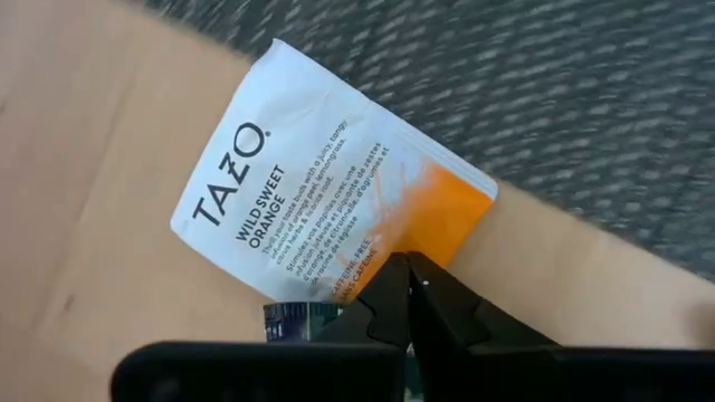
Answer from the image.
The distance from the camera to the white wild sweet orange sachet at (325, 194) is 0.110 m.
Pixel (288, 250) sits 0.113 m from the camera.
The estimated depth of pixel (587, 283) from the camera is 0.113 m.
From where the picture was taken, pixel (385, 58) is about 0.107 m away.
